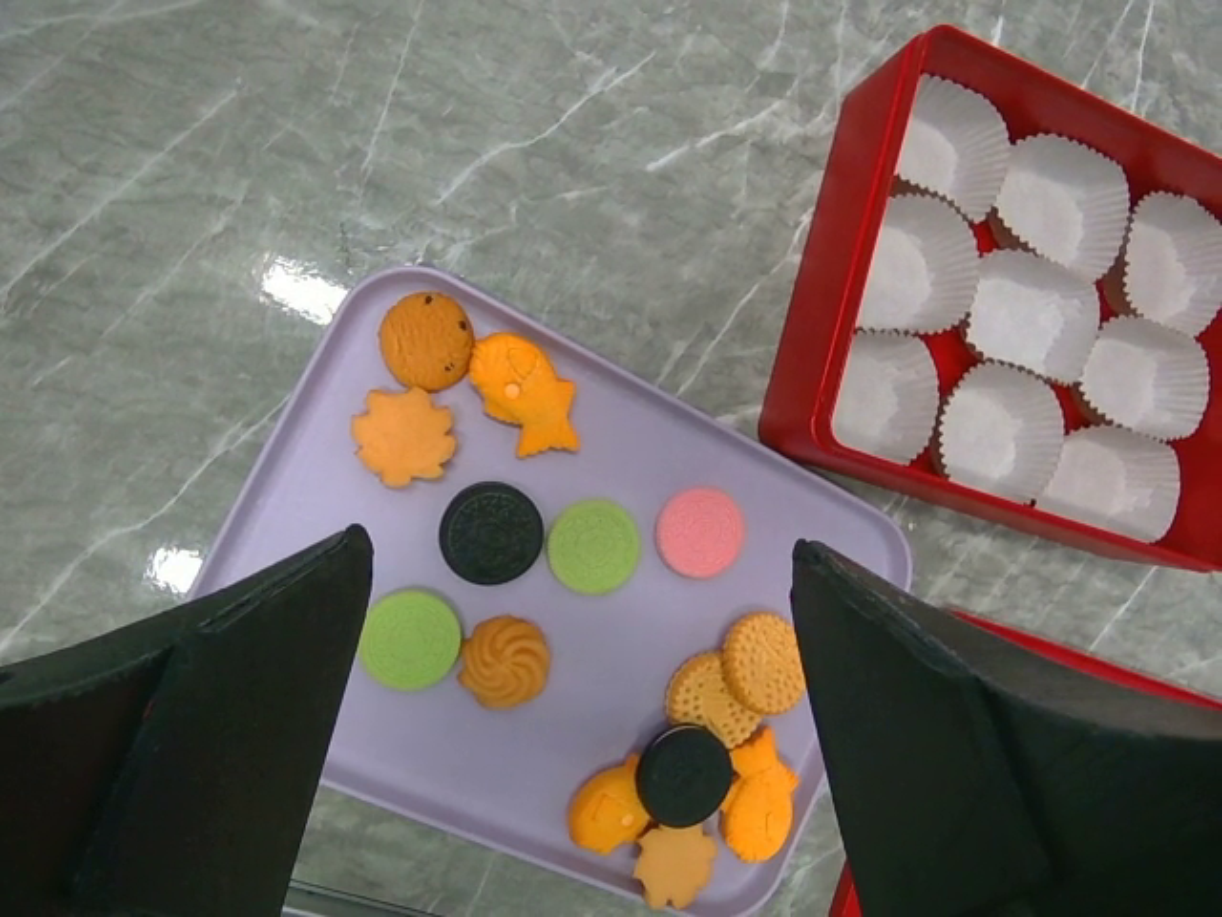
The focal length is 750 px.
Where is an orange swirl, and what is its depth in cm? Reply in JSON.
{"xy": [506, 658], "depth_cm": 33.3}
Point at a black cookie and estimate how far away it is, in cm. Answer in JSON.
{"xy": [489, 533], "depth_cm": 33.0}
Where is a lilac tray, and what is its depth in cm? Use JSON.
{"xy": [482, 774], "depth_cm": 34.3}
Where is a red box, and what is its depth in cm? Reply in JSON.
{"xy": [1037, 104], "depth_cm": 36.2}
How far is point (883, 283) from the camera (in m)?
0.382
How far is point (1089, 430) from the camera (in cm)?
39.7
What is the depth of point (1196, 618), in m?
0.446
